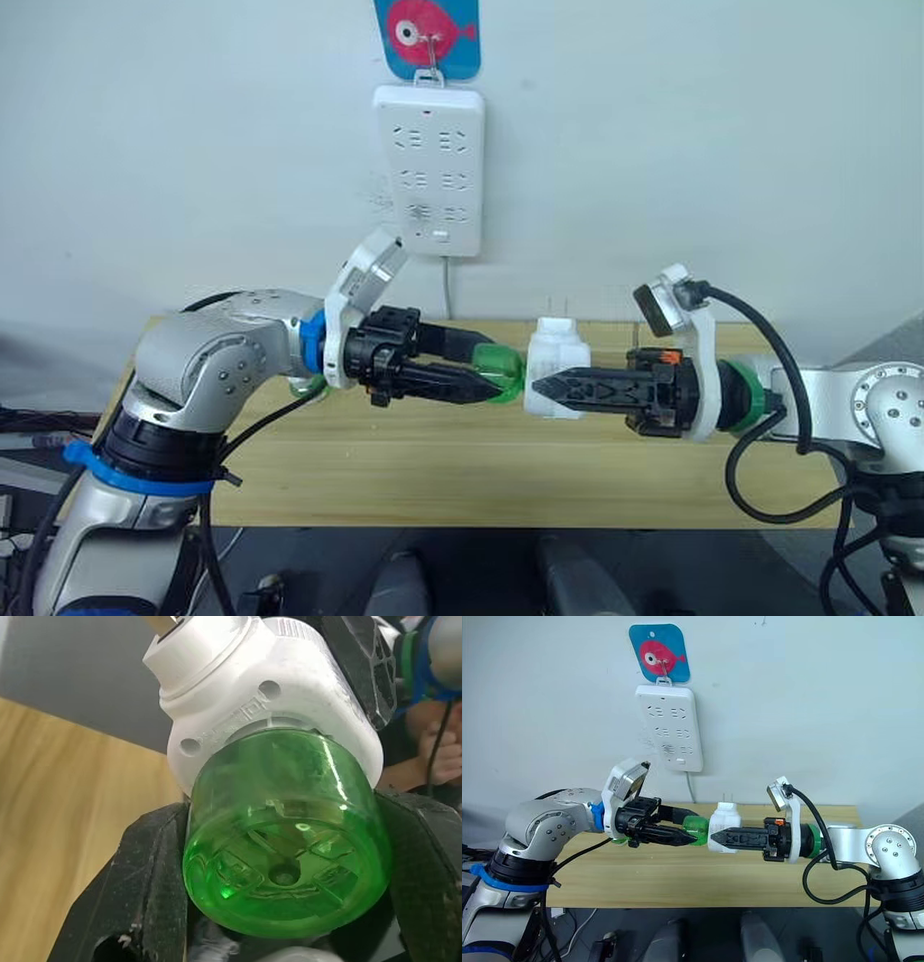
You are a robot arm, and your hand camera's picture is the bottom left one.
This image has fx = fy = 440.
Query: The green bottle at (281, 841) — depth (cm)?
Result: About 8.4 centimeters.
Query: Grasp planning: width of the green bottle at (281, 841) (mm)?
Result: About 39 millimeters.
